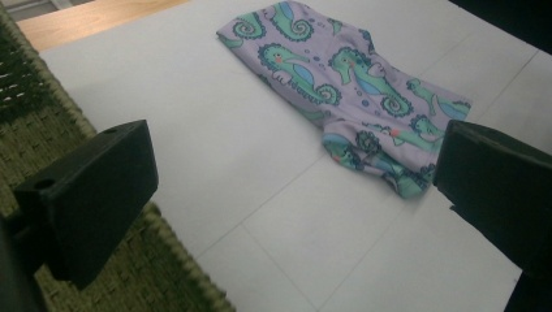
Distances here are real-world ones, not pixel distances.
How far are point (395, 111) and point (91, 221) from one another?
0.311 m

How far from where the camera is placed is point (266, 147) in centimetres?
28.7

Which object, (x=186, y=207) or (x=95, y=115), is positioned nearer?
(x=186, y=207)

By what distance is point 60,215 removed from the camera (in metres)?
0.054

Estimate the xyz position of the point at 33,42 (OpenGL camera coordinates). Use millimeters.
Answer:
(-303, 142, -350)

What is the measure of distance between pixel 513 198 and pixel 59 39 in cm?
46.8

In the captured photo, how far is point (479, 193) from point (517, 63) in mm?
503

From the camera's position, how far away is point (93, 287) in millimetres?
199

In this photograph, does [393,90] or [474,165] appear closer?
[474,165]

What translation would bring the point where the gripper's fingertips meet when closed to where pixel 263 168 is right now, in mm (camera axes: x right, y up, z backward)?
(-17, -16, -165)

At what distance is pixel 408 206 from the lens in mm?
274

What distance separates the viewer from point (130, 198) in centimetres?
7.5

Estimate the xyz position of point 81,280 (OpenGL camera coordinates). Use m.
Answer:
(-0.042, -0.027, -0.061)

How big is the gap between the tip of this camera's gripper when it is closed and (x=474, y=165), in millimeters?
59

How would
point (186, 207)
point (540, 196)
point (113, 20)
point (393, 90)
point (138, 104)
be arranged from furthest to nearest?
point (113, 20) > point (393, 90) > point (138, 104) > point (186, 207) > point (540, 196)

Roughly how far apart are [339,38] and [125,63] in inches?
10.19

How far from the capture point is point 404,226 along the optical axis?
262mm

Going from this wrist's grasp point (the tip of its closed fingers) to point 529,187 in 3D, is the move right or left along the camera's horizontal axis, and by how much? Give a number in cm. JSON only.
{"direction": "right", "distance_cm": 5.1}

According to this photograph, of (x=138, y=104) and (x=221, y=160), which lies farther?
(x=138, y=104)

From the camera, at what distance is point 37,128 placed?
10.20 inches

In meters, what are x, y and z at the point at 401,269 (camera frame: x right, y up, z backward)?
(0.107, -0.097, -0.240)

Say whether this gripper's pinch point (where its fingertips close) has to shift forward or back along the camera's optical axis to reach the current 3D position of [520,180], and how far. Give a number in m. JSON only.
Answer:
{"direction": "back", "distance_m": 0.044}

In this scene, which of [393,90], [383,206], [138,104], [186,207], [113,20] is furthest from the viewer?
[113,20]

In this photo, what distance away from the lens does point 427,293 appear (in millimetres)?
233

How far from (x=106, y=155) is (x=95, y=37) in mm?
357

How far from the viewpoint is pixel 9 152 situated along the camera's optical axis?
0.797 ft

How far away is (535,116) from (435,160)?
243 mm
